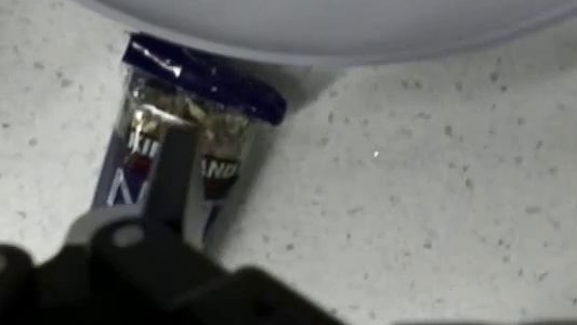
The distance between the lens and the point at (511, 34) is 199 mm.
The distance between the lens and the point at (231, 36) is 198 mm.
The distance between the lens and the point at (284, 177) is 233 mm.
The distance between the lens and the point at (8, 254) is 110 mm.
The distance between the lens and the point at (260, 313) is 94 mm.
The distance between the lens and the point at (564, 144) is 232 mm.
